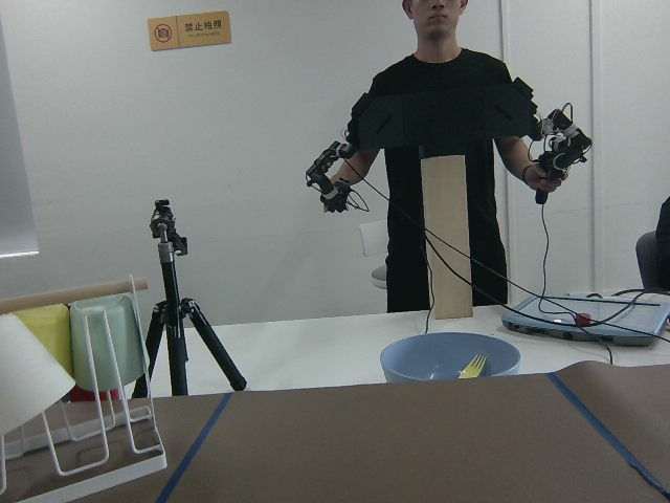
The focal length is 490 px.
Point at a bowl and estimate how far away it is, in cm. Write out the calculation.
Location: (429, 356)
Edges: (381, 360), (517, 350)
Span in the image = sqrt((517 - 381)^2 + (360 - 350)^2) = 136 px
Physical span: about 19.4 cm
Depth = focal length * physical span / span in the image = 490 * 19.4 / 136 = 69.9 cm
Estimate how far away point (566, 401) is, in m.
0.52
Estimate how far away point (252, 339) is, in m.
1.17
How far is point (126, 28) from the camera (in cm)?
229.6
